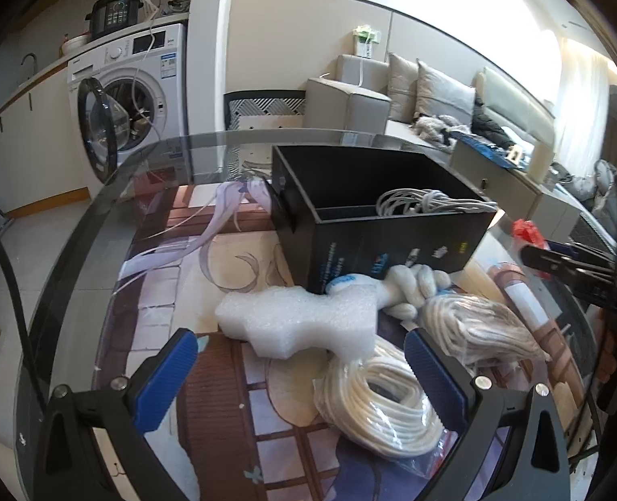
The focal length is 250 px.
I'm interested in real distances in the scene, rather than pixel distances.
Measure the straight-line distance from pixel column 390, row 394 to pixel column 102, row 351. 19.3 centimetres
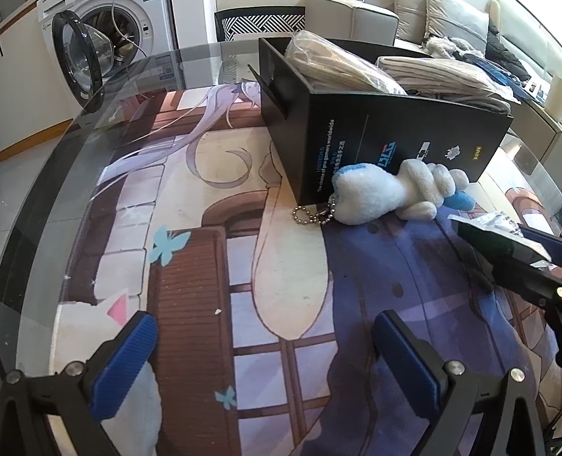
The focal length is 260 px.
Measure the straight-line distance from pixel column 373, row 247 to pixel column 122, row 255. 14.7 centimetres
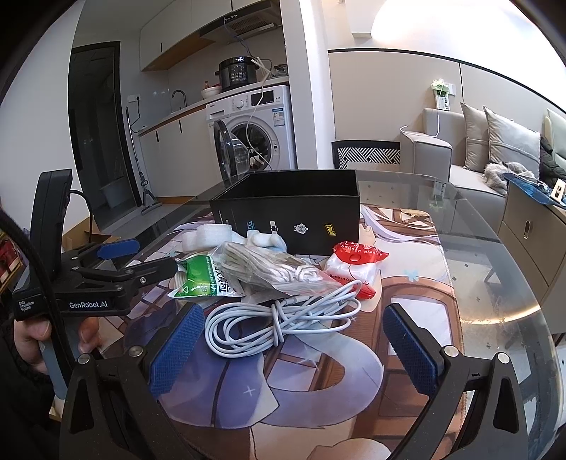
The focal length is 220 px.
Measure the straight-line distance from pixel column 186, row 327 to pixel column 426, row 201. 46.2 centimetres
